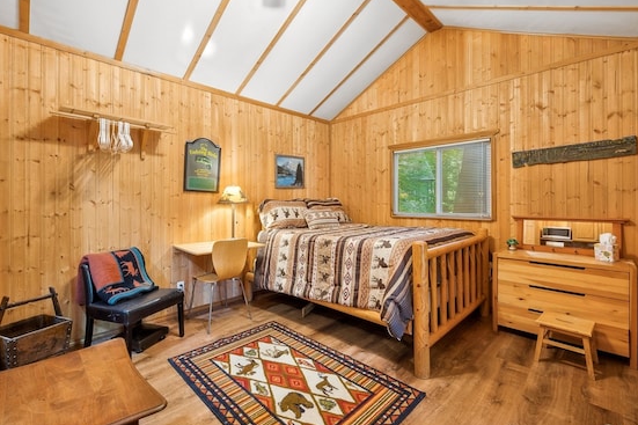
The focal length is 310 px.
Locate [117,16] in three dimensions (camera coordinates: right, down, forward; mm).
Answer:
(-1639, -1591, 2486)

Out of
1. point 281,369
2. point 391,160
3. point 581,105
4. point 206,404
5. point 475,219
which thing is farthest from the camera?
point 391,160

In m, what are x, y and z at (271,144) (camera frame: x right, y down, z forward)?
(-0.64, -0.92, 4.18)

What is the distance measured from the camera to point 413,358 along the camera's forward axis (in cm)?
237

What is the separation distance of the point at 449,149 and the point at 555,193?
116 cm

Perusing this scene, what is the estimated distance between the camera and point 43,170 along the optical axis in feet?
8.23

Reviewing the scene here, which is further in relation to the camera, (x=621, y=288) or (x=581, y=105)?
(x=581, y=105)

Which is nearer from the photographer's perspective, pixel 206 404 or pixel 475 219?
pixel 206 404

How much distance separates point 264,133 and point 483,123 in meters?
2.60

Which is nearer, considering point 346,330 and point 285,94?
point 346,330

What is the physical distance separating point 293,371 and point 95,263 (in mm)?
1804

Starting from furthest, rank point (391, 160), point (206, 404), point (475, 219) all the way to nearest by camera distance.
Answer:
point (391, 160), point (475, 219), point (206, 404)

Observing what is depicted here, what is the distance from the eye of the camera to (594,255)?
2693mm

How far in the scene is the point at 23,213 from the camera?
242 centimetres

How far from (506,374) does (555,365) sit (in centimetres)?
43

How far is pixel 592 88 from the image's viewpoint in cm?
278

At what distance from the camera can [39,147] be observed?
249 centimetres

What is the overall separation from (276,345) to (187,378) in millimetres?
727

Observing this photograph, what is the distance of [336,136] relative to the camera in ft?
16.0

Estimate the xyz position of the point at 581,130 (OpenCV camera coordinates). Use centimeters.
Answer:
(237, -74, 284)

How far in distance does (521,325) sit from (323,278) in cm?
176

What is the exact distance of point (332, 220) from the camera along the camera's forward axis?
403 centimetres

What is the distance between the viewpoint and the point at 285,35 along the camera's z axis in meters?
3.19
